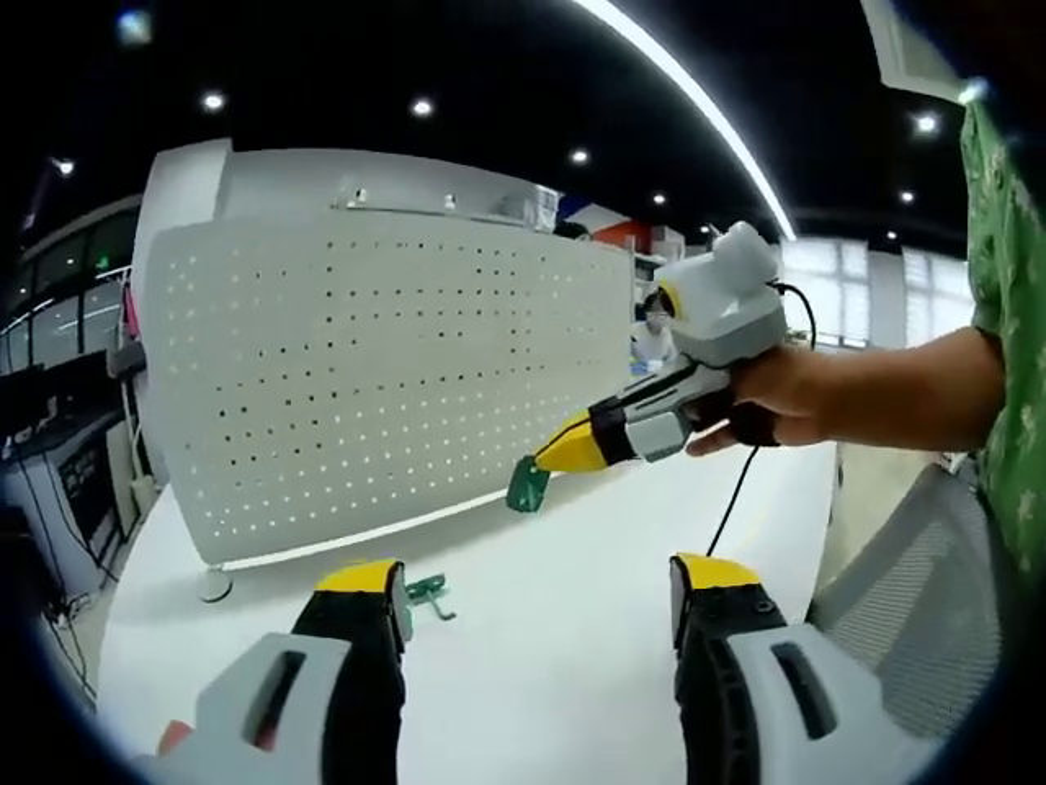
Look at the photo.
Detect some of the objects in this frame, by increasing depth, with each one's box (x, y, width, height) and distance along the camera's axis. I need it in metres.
- green plastic hook: [405, 574, 51, 47]; 0.277 m
- white pegboard: [145, 211, 488, 353]; 0.312 m
- red object: [593, 221, 59, 32]; 4.253 m

